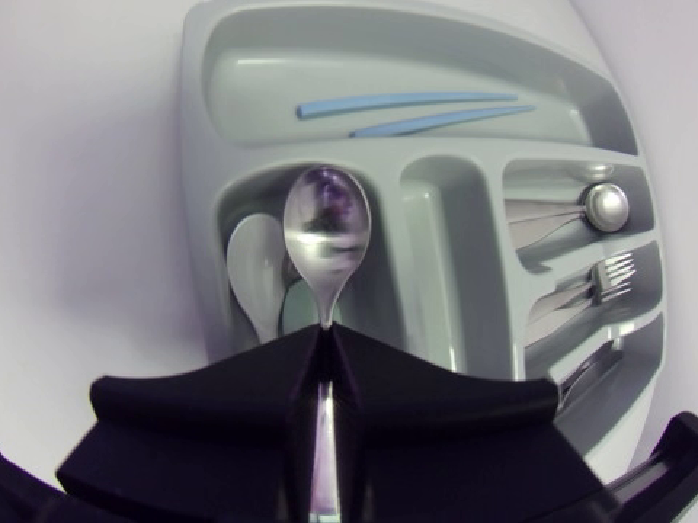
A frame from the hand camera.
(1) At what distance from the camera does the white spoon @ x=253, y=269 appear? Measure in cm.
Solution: 12.1 cm
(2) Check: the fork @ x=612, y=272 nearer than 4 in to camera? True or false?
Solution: False
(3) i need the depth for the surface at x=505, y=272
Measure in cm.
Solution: 12.8 cm
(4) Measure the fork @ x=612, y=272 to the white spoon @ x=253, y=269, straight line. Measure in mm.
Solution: 280 mm
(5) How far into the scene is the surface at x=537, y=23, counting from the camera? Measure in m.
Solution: 0.263 m
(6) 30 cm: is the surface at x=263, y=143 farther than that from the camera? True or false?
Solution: False
